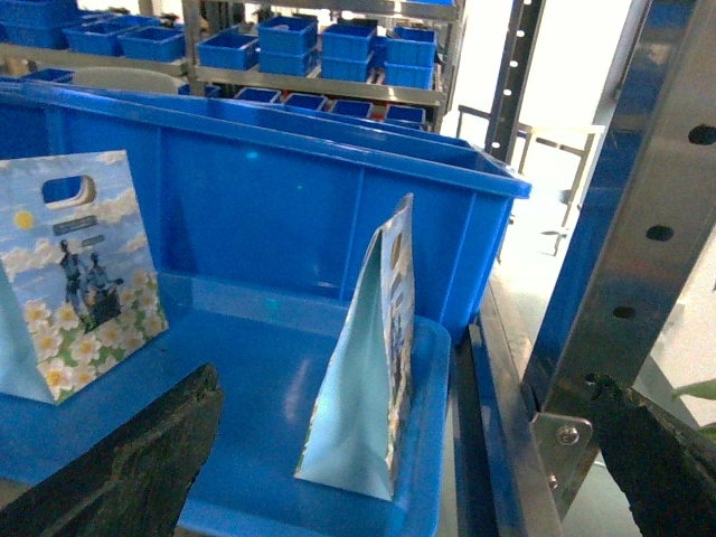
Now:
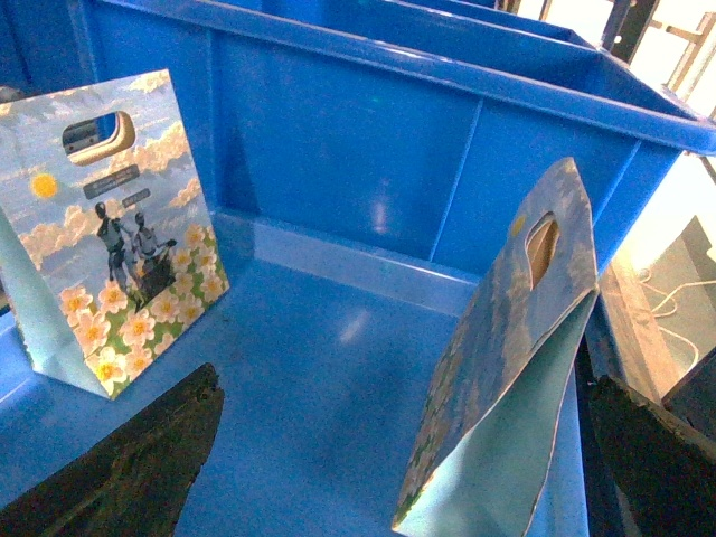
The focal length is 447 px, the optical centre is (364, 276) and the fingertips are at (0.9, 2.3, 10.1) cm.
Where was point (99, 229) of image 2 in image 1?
[61, 260]
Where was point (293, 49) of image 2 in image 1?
[225, 140]
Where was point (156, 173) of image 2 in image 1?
[110, 224]
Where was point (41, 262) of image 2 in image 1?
[14, 276]
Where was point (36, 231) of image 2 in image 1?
[13, 252]
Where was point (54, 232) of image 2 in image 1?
[26, 255]
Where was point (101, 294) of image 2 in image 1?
[57, 311]
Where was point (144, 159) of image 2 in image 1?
[102, 212]
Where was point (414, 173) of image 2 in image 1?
[322, 230]
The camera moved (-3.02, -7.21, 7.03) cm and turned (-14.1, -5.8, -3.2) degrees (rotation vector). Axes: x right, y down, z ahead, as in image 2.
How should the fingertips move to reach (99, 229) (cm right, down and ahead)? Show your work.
Same point in image 1: (61, 260)
Lens distortion: small
With the camera's turn undone = (61, 260) rotated by (14.1, 5.8, 3.2) degrees = (116, 135)
Shift in y = 135 - 229 = -94 px
Pixels from centre = 135 - 276 = -141 px
Depth = (focal length * move down - pixels from centre * move ahead) / shift = (447 * (-7.21) - (-141) * 7.03) / (-94) = (-3222.87 - (-991.23)) / (-94) = -2231.64 / (-94) = 23.7 cm
Right of the camera = (x - centre x) * depth / focal length = (99 - 364) * 23.7 / 447 = -14.1 cm
Down from the camera = (y - centre y) * depth / focal length = (229 - 276) * 23.7 / 447 = -2.5 cm
From the fingertips = (right, down, depth) - fingertips = (-14.1, -2.5, 23.7) - (0.9, 2.3, 10.1) = (-15.0, -4.8, 13.6) cm
If I closed now, would that point be between the fingertips? no
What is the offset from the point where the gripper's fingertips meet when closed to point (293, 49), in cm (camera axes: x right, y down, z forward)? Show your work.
Same point in image 1: (225, 140)
Lens distortion: small
With the camera's turn undone = (225, 140) rotated by (14.1, 5.8, 3.2) degrees = (272, 6)
Shift in y = 6 - 49 = -43 px
Pixels from centre = 6 - 276 = -270 px
Depth = (focal length * move down - pixels from centre * move ahead) / shift = (447 * (-7.21) - (-270) * 7.03) / (-43) = (-3222.87 - (-1898.1)) / (-43) = -1324.77 / (-43) = 30.8 cm
Right of the camera = (x - centre x) * depth / focal length = (293 - 364) * 30.8 / 447 = -4.9 cm
Down from the camera = (y - centre y) * depth / focal length = (49 - 276) * 30.8 / 447 = -15.6 cm
From the fingertips = (right, down, depth) - fingertips = (-4.9, -15.6, 30.8) - (0.9, 2.3, 10.1) = (-5.8, -17.9, 20.7) cm
If I closed now, would that point be between the fingertips? no
